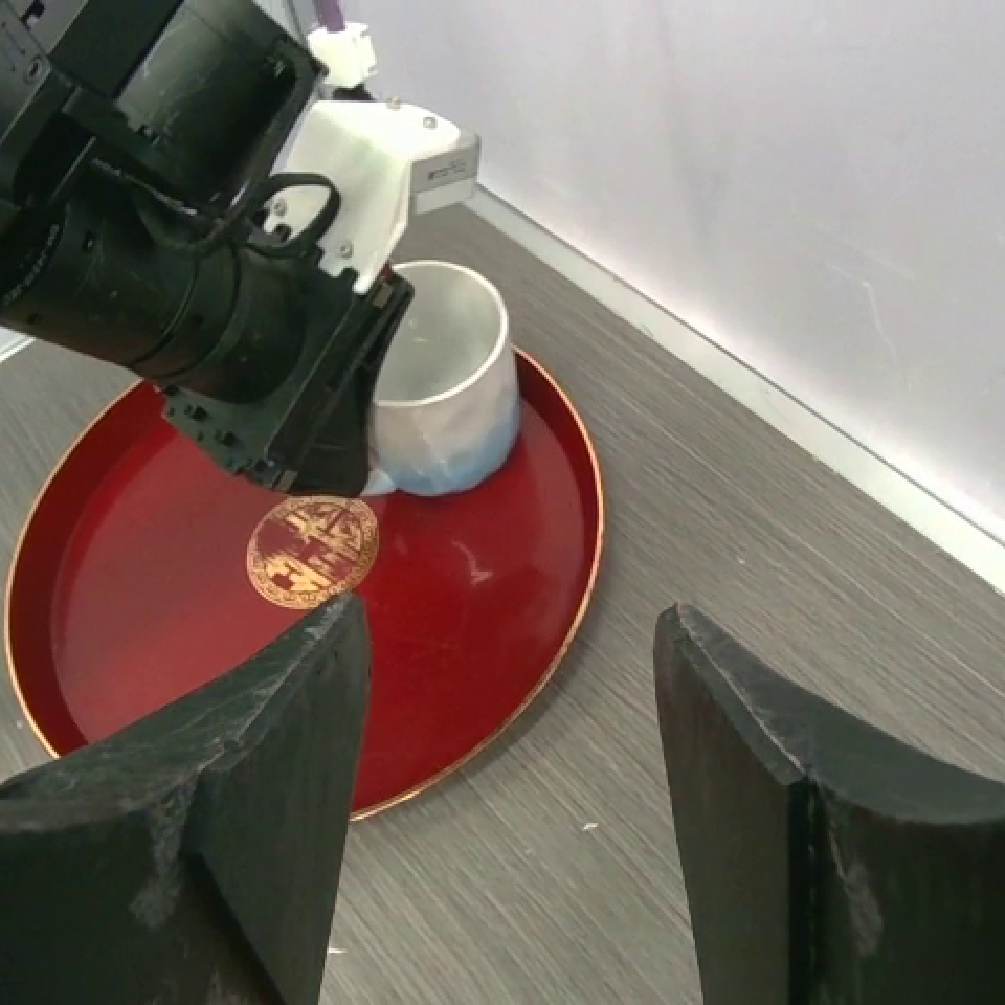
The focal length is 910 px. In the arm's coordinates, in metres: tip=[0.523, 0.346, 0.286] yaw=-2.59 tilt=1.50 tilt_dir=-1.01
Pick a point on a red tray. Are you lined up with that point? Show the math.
Red tray: pixel (176, 564)
Where the gripper would land if lowered vertically: (570, 937)
Offset right in the image ≈ -0.202 m
Offset up in the image ≈ 0.183 m
Image right, in the arm's axes = (cos(yaw), sin(yaw)) = (cos(-2.59), sin(-2.59)) = (-0.852, -0.524)
Image up, in the arm's axes = (-sin(yaw), cos(yaw)) = (0.524, -0.852)
Move = offset right · image right + offset up · image up = -0.202 · (-0.852, -0.524) + 0.183 · (0.524, -0.852) = (0.268, -0.050) m
Goal = tip + move = (0.523, 0.346) + (0.268, -0.050) = (0.791, 0.296) m
Distance to move = √(0.268² + (-0.050)²) = 0.273 m
Lined up (within 0.02 m)? 0.273 ≥ 0.02, so no
